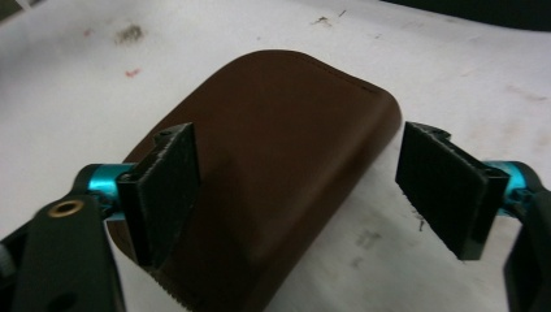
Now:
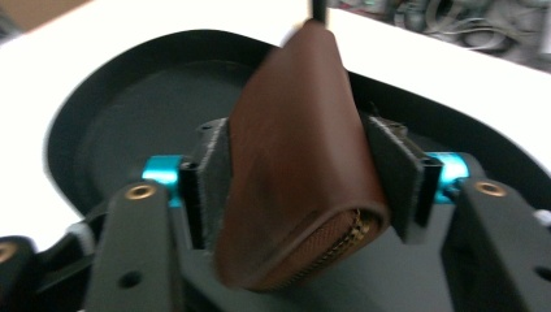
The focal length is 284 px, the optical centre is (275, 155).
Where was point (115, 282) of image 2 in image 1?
on the gripper
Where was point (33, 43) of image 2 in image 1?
out of view
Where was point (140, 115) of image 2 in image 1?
out of view
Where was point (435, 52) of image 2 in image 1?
out of view
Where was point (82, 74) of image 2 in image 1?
out of view
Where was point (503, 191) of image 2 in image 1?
out of view
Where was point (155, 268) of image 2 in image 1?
on the gripper
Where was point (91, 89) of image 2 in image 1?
out of view
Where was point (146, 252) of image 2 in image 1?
on the gripper
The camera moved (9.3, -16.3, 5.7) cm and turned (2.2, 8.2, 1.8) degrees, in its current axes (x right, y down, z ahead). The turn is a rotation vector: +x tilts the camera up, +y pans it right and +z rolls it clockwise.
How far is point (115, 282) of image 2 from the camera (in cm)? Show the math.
Match in image 1: it moves with the camera, so can't triangulate
Estimated depth ≈ 4.7 cm
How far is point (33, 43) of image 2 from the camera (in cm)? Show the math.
Match in image 1: out of view, so can't triangulate
Estimated depth ≈ 29.7 cm
